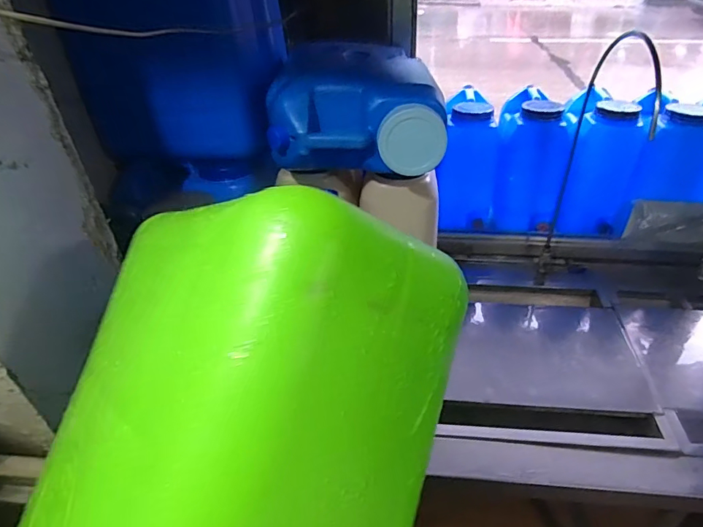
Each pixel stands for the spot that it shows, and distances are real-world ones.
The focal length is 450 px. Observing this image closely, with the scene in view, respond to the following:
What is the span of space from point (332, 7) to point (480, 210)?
1.060 m

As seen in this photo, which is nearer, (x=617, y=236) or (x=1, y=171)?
(x=1, y=171)

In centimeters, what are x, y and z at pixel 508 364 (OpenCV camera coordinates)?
(39.7, 25.5, 109.1)

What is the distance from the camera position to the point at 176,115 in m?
0.945

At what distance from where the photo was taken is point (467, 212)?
59.46 inches

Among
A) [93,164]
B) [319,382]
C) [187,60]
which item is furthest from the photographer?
[93,164]

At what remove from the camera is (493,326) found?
4.037 ft

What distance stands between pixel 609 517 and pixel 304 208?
1645 mm

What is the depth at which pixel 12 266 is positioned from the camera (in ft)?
1.955

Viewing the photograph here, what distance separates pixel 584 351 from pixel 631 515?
702 mm

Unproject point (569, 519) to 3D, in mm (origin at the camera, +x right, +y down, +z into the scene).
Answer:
(723, 846, 1416)

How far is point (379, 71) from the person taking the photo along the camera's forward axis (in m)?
0.914

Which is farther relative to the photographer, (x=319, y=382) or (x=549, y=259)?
(x=549, y=259)

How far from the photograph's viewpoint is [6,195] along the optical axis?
583mm

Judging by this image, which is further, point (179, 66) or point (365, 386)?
point (179, 66)

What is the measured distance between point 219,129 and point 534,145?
0.935 m

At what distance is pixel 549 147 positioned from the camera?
133.7cm

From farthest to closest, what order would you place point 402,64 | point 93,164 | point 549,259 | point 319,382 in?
point 549,259 → point 93,164 → point 402,64 → point 319,382

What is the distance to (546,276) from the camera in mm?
1298

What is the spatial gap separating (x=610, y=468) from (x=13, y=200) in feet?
3.588

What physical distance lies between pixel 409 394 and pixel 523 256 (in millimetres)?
1307

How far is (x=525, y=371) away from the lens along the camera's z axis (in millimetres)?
1064

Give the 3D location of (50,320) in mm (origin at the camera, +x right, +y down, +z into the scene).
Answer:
(-413, 78, 653)
